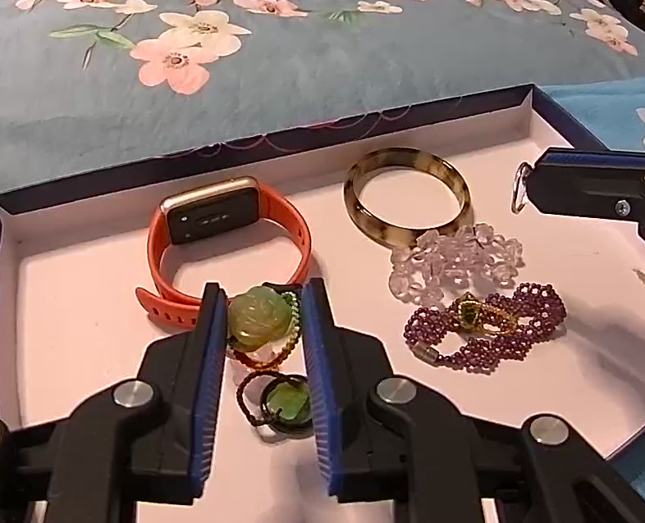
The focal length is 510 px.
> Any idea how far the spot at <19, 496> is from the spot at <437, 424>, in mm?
Somewhere around 69 mm.
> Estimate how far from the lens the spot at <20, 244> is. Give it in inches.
It's 7.9 in away.
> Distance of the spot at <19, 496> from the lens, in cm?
That's 6.6 cm.
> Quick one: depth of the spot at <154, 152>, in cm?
About 37.3 cm from the camera.
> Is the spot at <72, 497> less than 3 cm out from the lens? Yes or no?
No.
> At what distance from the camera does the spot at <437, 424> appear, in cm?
Maybe 7.9 cm.
